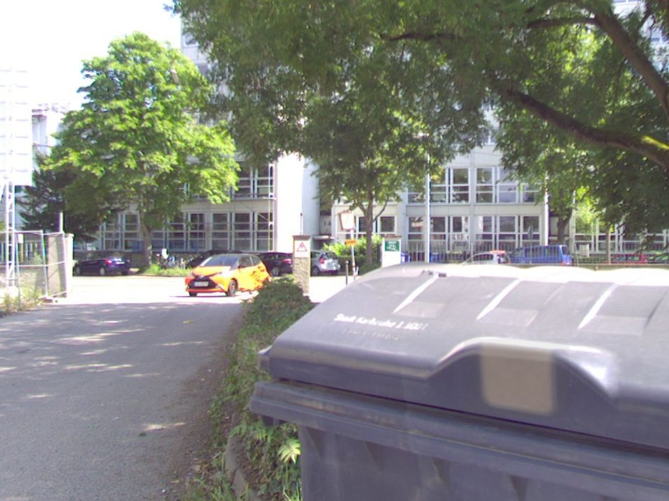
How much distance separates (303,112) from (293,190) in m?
41.3

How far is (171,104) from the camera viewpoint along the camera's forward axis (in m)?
44.9

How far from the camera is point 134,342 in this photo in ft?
40.4

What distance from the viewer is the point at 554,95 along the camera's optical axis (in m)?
12.4

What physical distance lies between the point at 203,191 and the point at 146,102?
278 inches

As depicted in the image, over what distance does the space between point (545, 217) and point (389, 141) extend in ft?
122

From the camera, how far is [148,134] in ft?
142

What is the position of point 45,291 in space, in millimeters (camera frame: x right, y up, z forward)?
(-8160, -1131, 20370)

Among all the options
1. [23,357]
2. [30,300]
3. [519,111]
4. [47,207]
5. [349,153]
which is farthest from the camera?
[47,207]

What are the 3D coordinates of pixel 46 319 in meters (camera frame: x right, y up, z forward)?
(-6.71, -1.56, 16.82)

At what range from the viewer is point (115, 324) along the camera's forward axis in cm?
1562

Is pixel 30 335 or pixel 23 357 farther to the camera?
pixel 30 335

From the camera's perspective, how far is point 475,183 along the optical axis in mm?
53739

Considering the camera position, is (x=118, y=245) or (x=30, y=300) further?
(x=118, y=245)

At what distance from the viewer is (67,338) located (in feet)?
43.0

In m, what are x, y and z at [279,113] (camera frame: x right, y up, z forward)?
(-0.83, 2.05, 10.79)

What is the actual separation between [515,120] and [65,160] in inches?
1132

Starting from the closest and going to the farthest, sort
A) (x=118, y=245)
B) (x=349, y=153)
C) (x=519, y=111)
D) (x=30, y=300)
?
(x=519, y=111)
(x=349, y=153)
(x=30, y=300)
(x=118, y=245)

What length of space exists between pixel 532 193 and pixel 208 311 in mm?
39266

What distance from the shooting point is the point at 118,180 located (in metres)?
39.0

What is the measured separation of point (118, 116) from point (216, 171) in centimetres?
623

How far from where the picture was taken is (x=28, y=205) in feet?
182

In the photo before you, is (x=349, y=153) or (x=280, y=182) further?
(x=280, y=182)
